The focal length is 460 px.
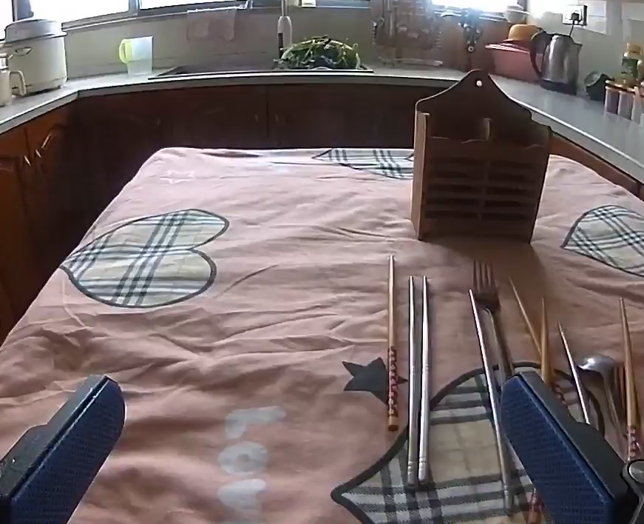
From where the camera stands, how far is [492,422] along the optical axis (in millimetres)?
283

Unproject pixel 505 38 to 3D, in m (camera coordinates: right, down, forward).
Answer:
(0.813, -0.971, 1.717)

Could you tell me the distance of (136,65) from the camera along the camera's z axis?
5.266 feet

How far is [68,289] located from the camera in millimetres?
371

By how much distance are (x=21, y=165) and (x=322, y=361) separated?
125.9 centimetres

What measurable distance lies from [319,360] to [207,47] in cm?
187.5

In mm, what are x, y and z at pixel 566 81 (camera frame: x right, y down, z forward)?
(916, -660, 1427)

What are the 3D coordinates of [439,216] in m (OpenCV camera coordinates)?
(0.127, -0.049, 0.481)

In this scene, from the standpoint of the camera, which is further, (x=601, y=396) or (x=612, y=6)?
(x=612, y=6)

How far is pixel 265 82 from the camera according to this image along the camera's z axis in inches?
55.83

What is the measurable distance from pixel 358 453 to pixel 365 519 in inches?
1.81

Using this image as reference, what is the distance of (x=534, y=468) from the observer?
8.9cm

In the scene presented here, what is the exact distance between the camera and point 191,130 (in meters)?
1.508

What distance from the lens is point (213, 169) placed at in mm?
625

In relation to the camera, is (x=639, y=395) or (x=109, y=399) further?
(x=639, y=395)

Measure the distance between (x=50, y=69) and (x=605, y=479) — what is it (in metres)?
1.891

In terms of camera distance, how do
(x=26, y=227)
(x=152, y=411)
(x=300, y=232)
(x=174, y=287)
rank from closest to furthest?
(x=152, y=411), (x=174, y=287), (x=300, y=232), (x=26, y=227)

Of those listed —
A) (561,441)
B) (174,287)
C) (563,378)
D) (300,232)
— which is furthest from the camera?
(300,232)

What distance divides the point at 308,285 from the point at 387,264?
0.085 meters

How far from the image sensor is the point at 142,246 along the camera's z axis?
43.9cm

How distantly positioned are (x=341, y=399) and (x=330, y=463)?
2.00 inches

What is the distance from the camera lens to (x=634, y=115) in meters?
1.031
